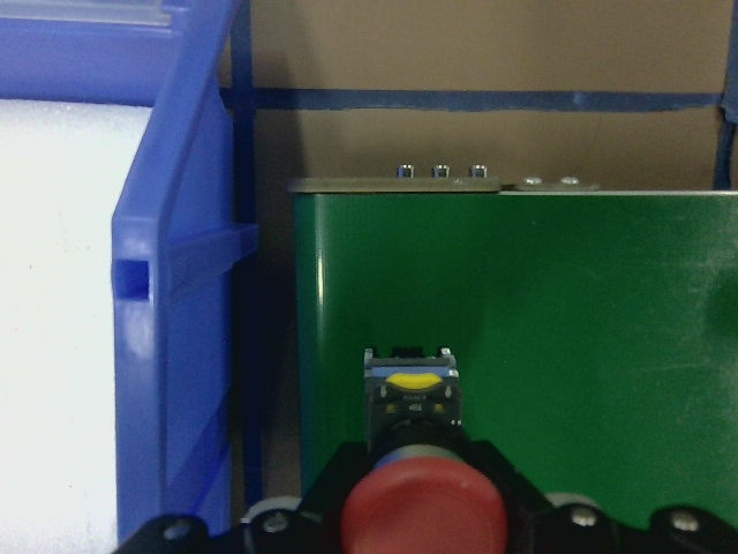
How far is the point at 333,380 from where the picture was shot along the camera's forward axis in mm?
208

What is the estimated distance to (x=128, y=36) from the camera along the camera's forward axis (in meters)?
0.197

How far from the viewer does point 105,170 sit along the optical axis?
235 millimetres

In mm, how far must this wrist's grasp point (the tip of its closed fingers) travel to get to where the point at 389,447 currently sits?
32

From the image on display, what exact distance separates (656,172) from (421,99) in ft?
0.413

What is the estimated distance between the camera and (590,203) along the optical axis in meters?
0.200

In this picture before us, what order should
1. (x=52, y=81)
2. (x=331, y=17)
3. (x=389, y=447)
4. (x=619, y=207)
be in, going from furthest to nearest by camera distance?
(x=331, y=17) → (x=52, y=81) → (x=619, y=207) → (x=389, y=447)

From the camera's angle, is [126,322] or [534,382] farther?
[534,382]

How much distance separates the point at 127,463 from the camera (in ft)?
0.476

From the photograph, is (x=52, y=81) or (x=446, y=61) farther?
(x=446, y=61)

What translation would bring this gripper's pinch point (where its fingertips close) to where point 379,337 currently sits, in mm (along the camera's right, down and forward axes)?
(-9, -35, 46)

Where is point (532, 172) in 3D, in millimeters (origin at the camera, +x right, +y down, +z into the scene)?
(81, -54, 271)

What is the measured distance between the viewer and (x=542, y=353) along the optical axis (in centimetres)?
20.8

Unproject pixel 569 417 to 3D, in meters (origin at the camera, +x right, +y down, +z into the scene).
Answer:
(0.078, 0.055, 0.212)

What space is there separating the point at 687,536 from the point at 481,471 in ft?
0.146

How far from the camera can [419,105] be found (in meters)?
0.265

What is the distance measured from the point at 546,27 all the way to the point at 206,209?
0.184 metres

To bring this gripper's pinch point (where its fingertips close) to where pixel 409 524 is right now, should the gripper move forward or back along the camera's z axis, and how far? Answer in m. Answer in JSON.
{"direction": "back", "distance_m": 0.046}

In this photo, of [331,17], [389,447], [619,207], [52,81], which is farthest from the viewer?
[331,17]

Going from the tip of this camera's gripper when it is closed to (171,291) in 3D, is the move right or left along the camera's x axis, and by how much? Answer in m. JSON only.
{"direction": "left", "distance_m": 0.068}

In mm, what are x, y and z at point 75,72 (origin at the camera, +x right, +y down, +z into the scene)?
(-121, -84, 217)

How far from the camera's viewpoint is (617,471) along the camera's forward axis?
0.215m

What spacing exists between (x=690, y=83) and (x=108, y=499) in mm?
352

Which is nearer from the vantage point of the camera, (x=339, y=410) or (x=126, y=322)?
(x=126, y=322)

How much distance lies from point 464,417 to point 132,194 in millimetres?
144

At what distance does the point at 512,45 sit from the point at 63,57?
199 millimetres

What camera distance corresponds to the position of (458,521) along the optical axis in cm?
11.4
